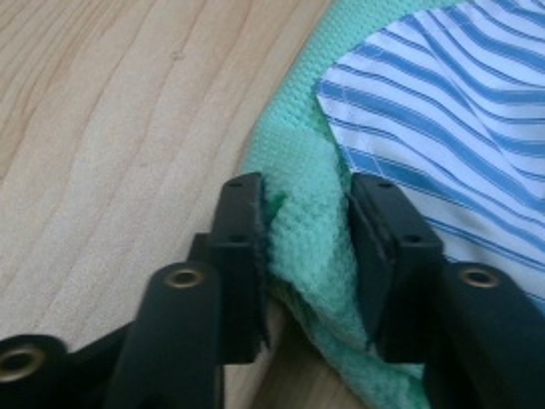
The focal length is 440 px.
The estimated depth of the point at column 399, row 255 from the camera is 7.1cm.
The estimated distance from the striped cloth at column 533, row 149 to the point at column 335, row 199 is 6.3cm.
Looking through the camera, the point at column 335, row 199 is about 9.6cm away.
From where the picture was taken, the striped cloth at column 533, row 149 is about 11.7cm away.
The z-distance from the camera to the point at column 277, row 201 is 9.6cm.
